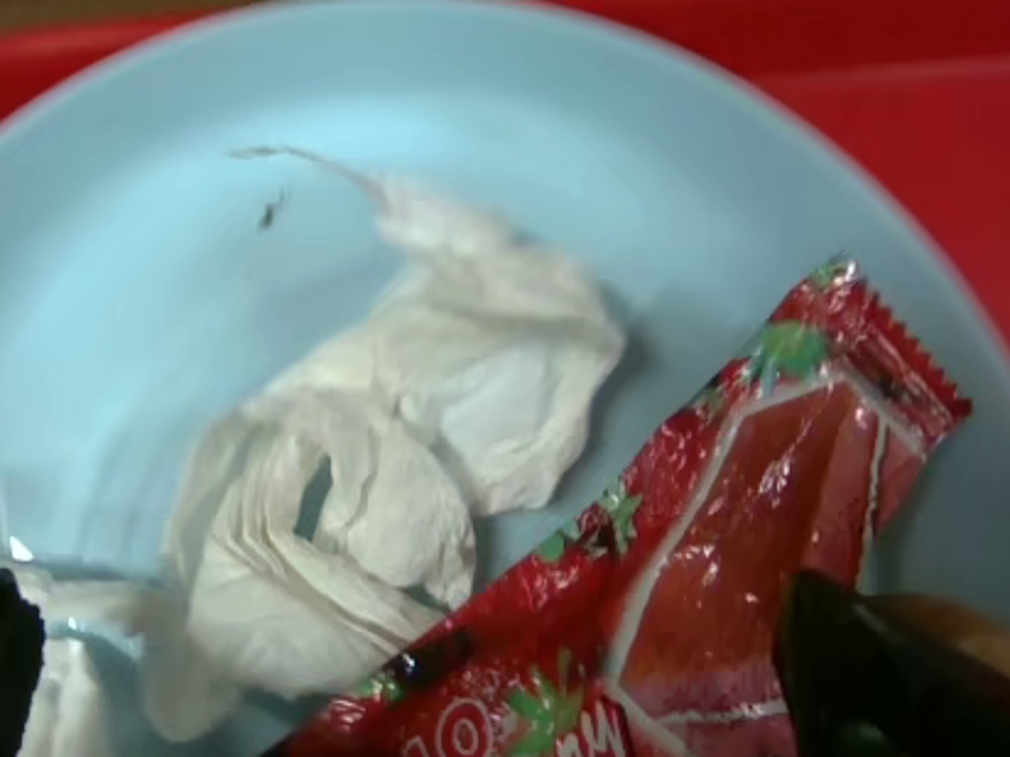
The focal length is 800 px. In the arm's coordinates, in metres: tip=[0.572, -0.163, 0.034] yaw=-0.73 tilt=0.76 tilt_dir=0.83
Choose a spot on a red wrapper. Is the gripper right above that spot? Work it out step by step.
Red wrapper: at (594, 667)
Going straight down, the gripper lands at: (400, 607)
Gap right in the image ≈ 0.024 m
Gap up in the image ≈ -0.006 m
Image right, in the arm's axes = (cos(yaw), sin(yaw)) = (cos(-0.73), sin(-0.73)) = (0.745, -0.667)
Image up, in the arm's axes = (-sin(yaw), cos(yaw)) = (0.667, 0.745)
Move = gap right × image right + gap up × image up = 0.024 × (0.745, -0.667) + (-0.006) × (0.667, 0.745) = (0.014, -0.020) m
Target = tip + move = (0.572, -0.163) + (0.014, -0.020) = (0.586, -0.183) m
Distance to move = √(0.014² + (-0.020)²) = 0.024 m
Lined up (within 0.02 m)? 0.024 ≥ 0.02, so no
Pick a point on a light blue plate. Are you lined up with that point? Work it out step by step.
Light blue plate: at (77, 302)
Going straight down, the gripper lands at: (400, 607)
Gap right in the image ≈ -0.056 m
Gap up in the image ≈ 0.049 m
Image right, in the arm's axes = (cos(yaw), sin(yaw)) = (cos(-0.73), sin(-0.73)) = (0.745, -0.667)
Image up, in the arm's axes = (-sin(yaw), cos(yaw)) = (0.667, 0.745)
Move = gap right × image right + gap up × image up = -0.056 × (0.745, -0.667) + 0.049 × (0.667, 0.745) = (-0.009, 0.074) m
Target = tip + move = (0.572, -0.163) + (-0.009, 0.074) = (0.563, -0.089) m
Distance to move = √((-0.009)² + 0.074²) = 0.075 m
Lined up (within 0.02 m)? 0.075 ≥ 0.02, so no
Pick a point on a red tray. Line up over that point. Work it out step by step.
Red tray: at (986, 69)
Going straight down, the gripper lands at: (400, 607)
Gap right in the image ≈ 0.115 m
Gap up in the image ≈ 0.101 m
Image right, in the arm's axes = (cos(yaw), sin(yaw)) = (cos(-0.73), sin(-0.73)) = (0.745, -0.667)
Image up, in the arm's axes = (-sin(yaw), cos(yaw)) = (0.667, 0.745)
Move = gap right × image right + gap up × image up = 0.115 × (0.745, -0.667) + 0.101 × (0.667, 0.745) = (0.153, -0.001) m
Target = tip + move = (0.572, -0.163) + (0.153, -0.001) = (0.725, -0.164) m
Distance to move = √(0.153² + (-0.001)²) = 0.153 m
Lined up before moving (within 0.02 m)? 0.153 ≥ 0.02, so no
